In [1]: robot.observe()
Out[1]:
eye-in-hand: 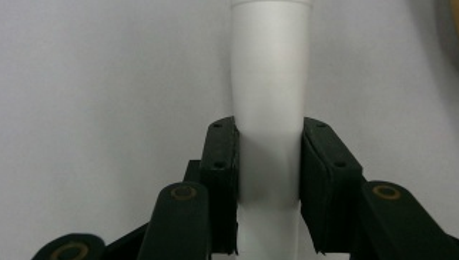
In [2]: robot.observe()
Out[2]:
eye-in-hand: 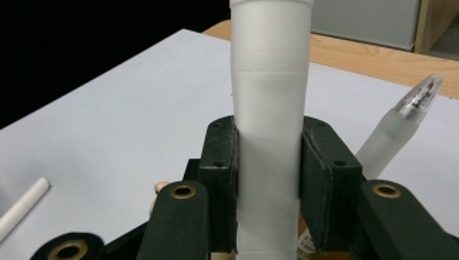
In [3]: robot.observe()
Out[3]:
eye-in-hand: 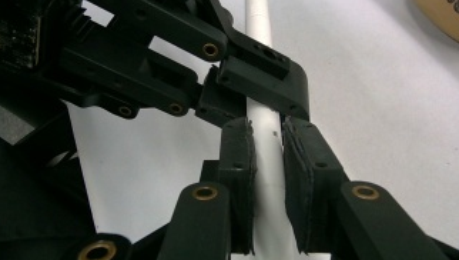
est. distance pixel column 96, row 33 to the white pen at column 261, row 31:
7 cm
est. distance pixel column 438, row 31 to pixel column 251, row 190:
18 cm
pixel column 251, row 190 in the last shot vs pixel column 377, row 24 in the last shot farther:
pixel column 377, row 24 in the last shot
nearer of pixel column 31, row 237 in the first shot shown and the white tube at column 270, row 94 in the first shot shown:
the white tube at column 270, row 94 in the first shot shown
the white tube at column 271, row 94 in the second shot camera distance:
8 cm
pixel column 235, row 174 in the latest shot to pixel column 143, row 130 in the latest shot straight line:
16 cm
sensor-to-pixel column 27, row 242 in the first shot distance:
14 cm
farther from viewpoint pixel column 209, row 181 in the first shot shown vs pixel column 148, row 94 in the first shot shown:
pixel column 148, row 94 in the first shot shown
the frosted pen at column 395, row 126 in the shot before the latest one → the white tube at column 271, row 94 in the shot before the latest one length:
5 cm
